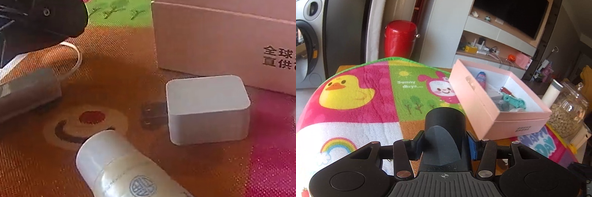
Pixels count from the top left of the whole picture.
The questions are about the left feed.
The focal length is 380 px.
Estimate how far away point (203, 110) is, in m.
0.191
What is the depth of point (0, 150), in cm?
20.8
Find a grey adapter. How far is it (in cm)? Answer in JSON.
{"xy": [16, 98], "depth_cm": 22.6}
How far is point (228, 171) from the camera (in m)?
0.187
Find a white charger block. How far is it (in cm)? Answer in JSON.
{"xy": [208, 109], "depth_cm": 19.2}
